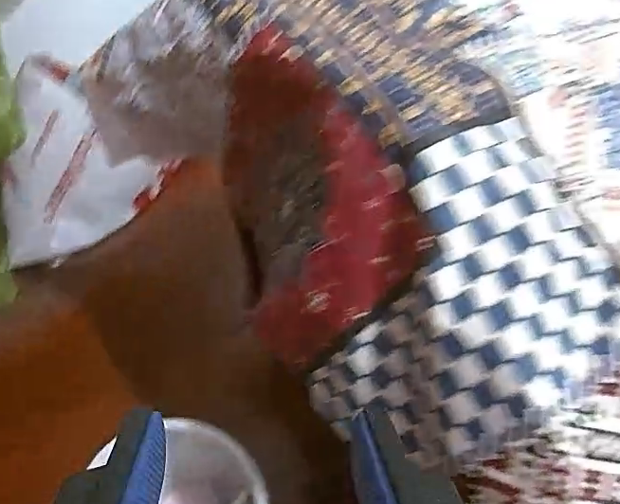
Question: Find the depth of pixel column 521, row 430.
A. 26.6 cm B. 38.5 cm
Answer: A

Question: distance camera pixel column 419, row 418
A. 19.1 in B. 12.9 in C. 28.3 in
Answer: B

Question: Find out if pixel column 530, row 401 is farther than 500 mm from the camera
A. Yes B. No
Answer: B

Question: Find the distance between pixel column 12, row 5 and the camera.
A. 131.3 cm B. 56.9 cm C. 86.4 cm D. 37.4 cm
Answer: C

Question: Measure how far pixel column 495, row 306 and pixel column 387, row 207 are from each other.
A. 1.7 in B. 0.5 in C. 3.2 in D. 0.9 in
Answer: C

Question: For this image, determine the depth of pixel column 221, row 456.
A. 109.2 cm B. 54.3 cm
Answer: B

